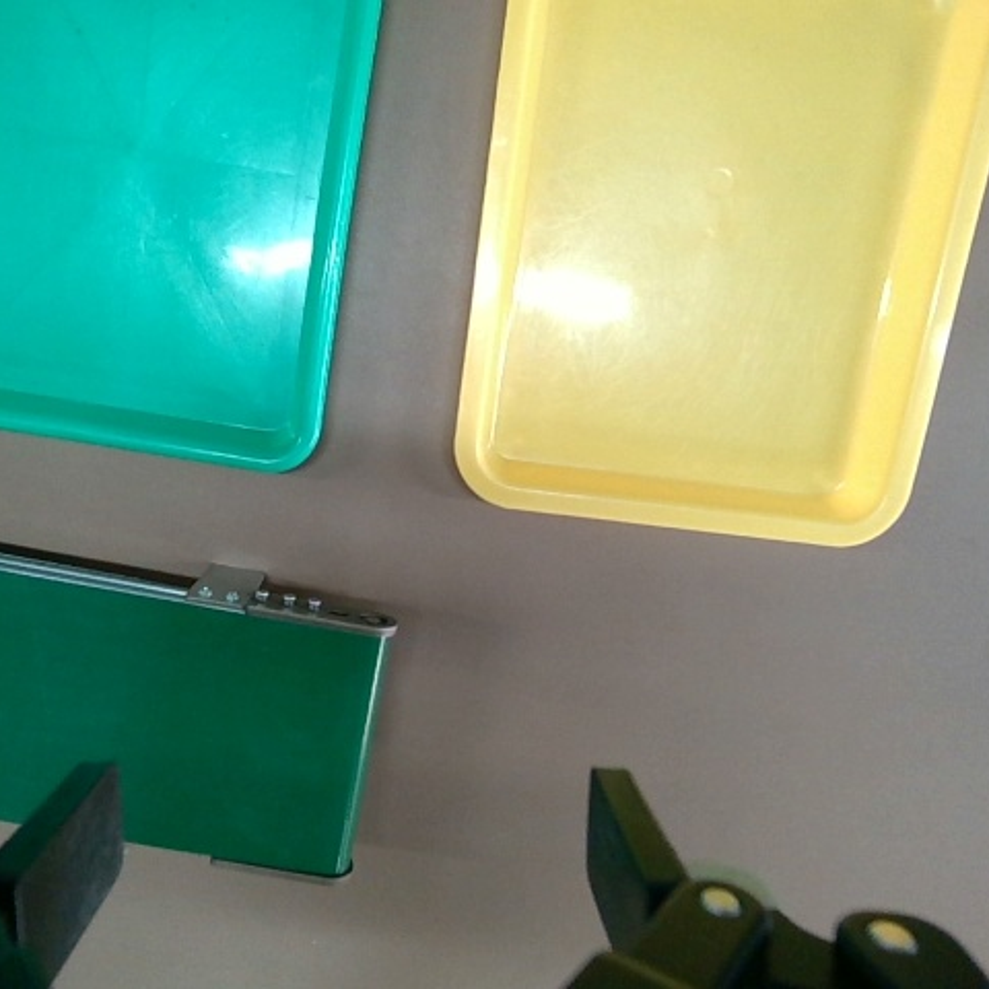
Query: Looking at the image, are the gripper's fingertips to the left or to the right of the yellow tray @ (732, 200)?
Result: Left.
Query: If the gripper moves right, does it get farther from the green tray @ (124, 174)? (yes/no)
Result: Yes.
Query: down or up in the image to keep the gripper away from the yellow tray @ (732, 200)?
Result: Down.
